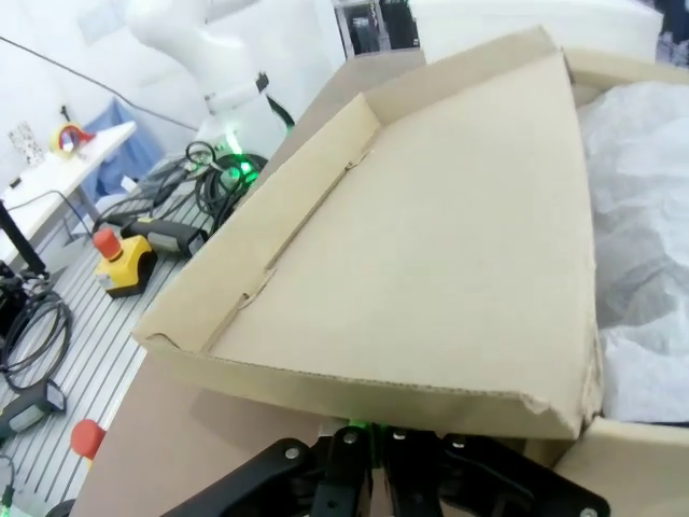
[request] How much extra distance from the camera does the spot at pixel (x=601, y=159) have compared with the spot at pixel (x=491, y=331), in centimetres? Leave out the unit.
[reply] 10.8
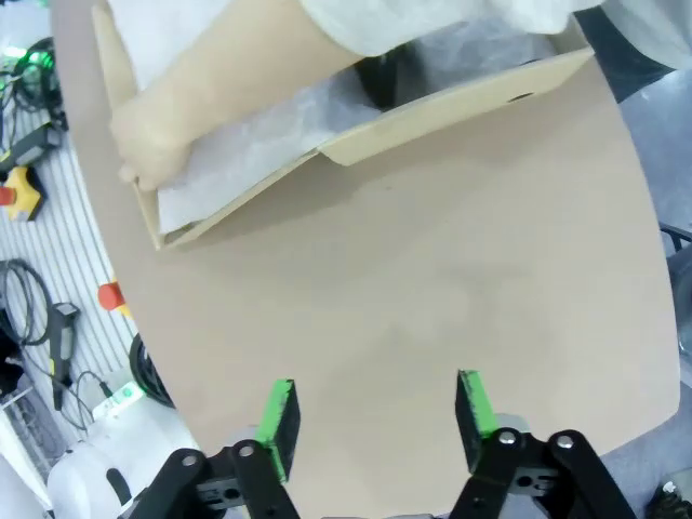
[request] How much extra distance from the camera does the spot at pixel (x=318, y=169) have compared with the spot at pixel (x=287, y=61), in centimetres? Leave out the unit.
[reply] 16.6
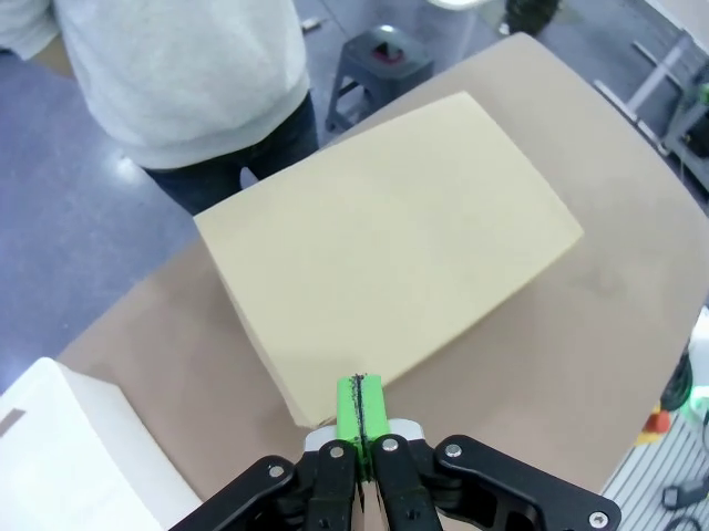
[request] How much extra distance from the camera does the spot at pixel (x=116, y=219) have compared with the spot at pixel (x=414, y=64), in centimetres? Leave out the unit.
[reply] 25.8
